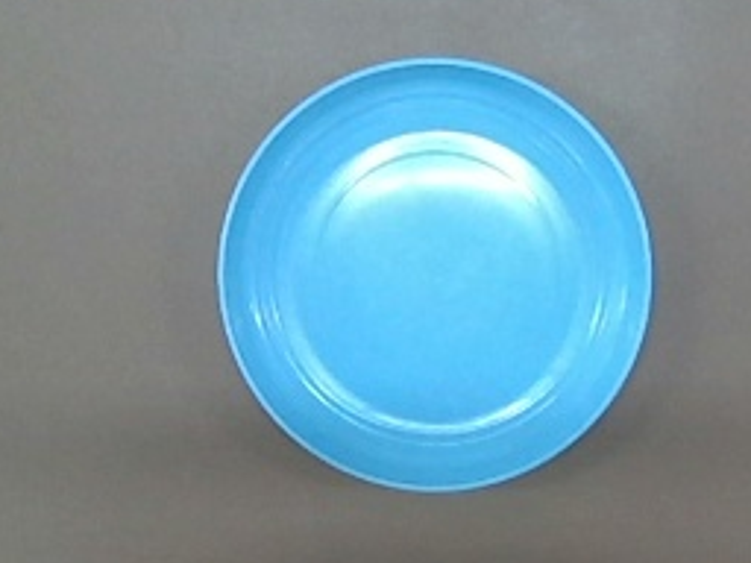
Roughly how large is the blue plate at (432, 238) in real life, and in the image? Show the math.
Physical size ≈ 19.6 cm
Opposite edges: (435, 60), (435, 491)
Size in the image = 491 - 60 = 431 px
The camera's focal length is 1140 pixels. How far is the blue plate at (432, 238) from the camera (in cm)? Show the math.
Depth = focal length * physical size / size in the image = 1140 * 19.6 / 431 = 51.8 cm
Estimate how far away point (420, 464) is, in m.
0.54
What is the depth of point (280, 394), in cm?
53.0
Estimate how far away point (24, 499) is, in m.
0.56
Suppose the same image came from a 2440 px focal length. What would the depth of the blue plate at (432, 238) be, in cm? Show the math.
Depth = focal length * physical size / size in the image = 2440 * 19.6 / 431 = 111.0 cm
